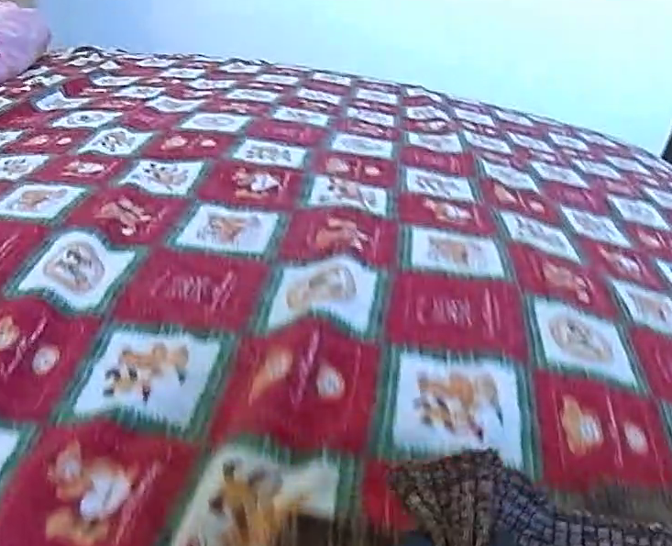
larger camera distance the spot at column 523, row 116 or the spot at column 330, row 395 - The spot at column 523, row 116.
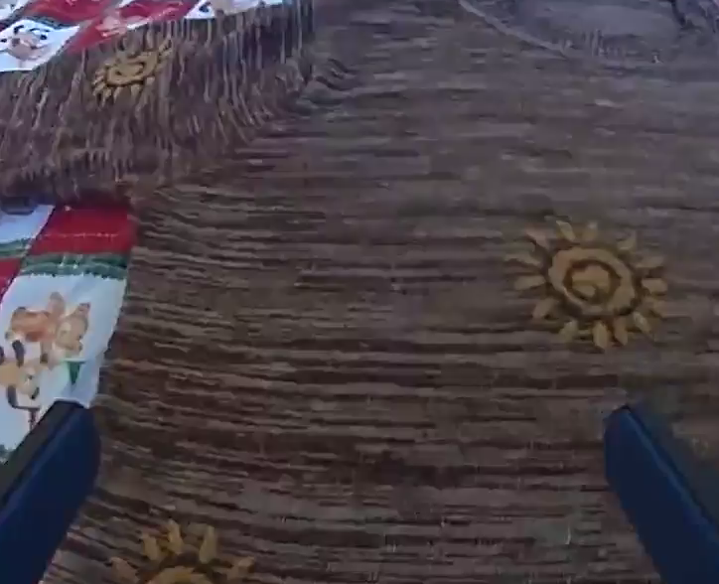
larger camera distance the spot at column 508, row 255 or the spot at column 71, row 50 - The spot at column 71, row 50.
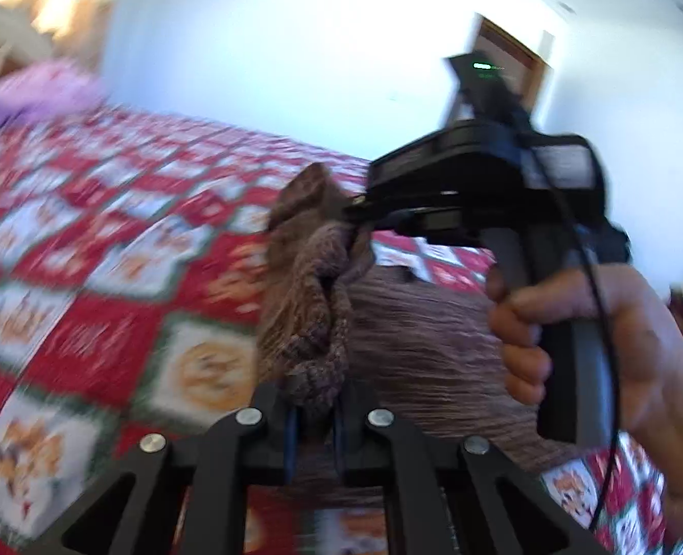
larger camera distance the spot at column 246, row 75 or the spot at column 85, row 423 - The spot at column 246, row 75.
